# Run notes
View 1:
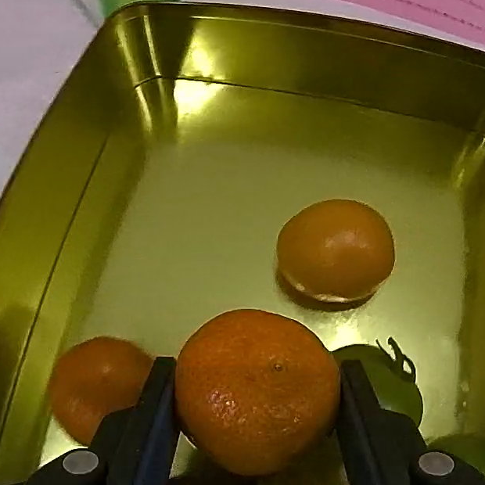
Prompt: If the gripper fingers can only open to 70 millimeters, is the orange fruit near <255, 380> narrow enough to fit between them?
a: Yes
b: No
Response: a

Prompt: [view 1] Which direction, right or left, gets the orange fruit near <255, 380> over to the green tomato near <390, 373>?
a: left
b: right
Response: b

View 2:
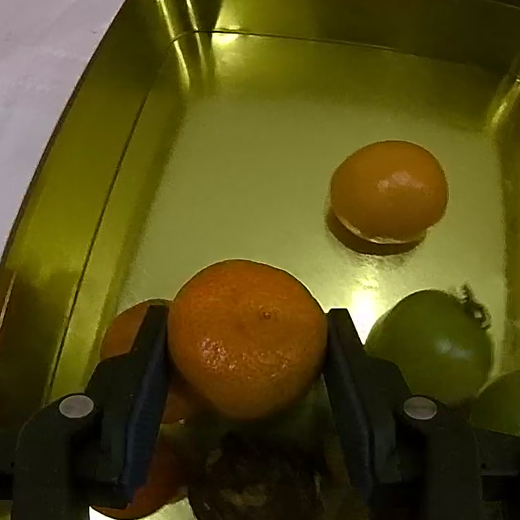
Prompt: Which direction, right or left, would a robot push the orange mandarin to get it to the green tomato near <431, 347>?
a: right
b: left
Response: a

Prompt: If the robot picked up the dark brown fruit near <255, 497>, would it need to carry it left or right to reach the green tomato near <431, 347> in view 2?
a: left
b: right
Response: b

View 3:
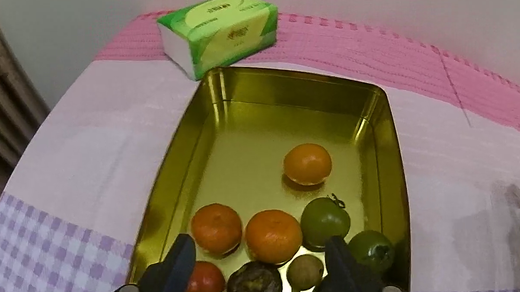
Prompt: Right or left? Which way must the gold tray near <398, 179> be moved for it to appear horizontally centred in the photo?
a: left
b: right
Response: a

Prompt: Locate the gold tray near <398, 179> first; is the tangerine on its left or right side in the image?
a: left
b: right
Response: a

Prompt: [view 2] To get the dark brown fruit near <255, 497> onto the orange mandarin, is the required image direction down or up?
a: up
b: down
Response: a

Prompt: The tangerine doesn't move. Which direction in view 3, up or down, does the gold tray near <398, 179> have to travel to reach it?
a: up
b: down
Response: b

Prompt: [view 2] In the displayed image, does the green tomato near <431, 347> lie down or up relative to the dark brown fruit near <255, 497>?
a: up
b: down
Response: a

